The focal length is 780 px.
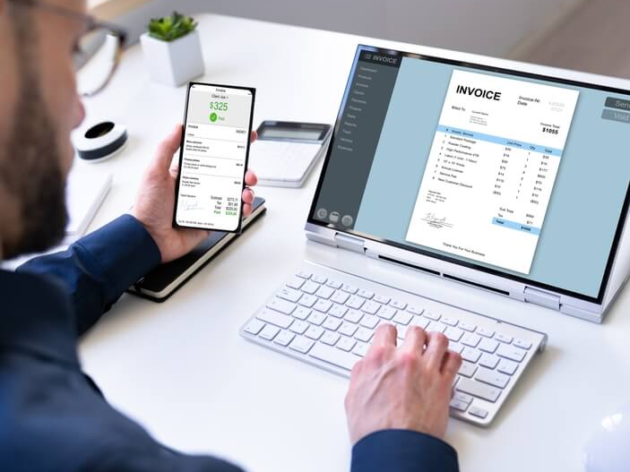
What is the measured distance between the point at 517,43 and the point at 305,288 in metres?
2.28

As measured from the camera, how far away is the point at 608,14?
3105 millimetres

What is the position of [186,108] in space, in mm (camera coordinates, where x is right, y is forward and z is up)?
(-174, 1053, 173)

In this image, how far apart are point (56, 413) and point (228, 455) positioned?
29 centimetres

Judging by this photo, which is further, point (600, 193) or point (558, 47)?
point (558, 47)

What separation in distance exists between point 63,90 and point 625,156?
620 mm

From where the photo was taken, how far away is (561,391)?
82cm

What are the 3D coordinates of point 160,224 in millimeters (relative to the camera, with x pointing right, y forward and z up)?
(-207, 1041, 16)

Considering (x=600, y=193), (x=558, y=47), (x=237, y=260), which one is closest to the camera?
(x=600, y=193)

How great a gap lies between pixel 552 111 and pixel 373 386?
40cm

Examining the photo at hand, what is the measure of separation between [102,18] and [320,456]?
3.66ft

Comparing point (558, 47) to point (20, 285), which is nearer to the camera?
point (20, 285)

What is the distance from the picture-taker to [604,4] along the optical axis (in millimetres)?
3185

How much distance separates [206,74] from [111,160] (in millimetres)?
336

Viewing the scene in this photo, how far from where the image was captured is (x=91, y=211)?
1.17m

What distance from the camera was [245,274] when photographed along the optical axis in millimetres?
1037

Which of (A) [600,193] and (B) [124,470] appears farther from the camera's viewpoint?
(A) [600,193]

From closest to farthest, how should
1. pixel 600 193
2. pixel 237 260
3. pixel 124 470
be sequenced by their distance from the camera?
pixel 124 470 → pixel 600 193 → pixel 237 260

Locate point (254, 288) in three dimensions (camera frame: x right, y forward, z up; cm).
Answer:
(-8, 101, -7)

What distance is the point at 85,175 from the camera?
1272 mm

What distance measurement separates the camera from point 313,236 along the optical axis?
3.51ft

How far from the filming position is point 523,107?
0.94m

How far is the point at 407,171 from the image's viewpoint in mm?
992
